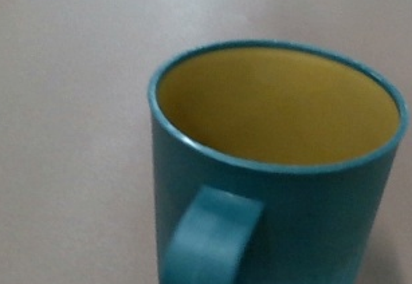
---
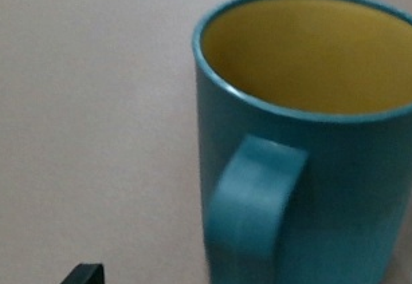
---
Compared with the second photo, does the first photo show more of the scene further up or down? up
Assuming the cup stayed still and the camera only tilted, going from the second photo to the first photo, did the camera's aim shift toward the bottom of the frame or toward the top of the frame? toward the top of the frame
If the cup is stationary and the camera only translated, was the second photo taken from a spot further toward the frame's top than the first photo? no
